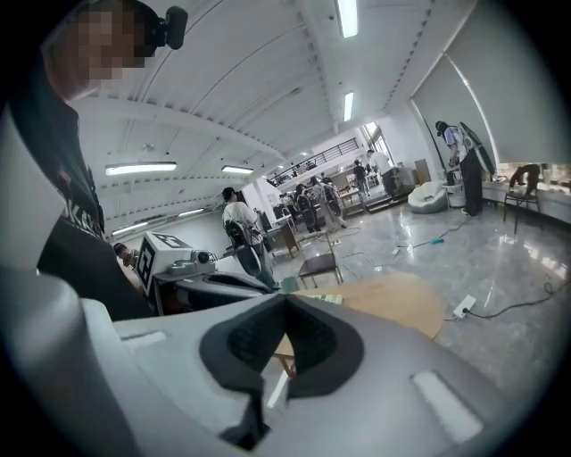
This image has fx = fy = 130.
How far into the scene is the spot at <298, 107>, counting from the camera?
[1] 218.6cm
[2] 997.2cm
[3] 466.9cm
[1] 218.6cm
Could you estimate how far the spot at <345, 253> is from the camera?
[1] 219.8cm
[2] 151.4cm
[1] 219.8cm
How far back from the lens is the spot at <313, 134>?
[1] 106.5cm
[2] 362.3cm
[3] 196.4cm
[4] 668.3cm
[2] 362.3cm
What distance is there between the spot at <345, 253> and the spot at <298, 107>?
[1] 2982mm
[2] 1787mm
[1] 2982mm
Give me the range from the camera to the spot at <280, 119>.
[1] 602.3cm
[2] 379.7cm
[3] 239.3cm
[3] 239.3cm
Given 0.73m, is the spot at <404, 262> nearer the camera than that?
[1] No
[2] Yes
[1] No
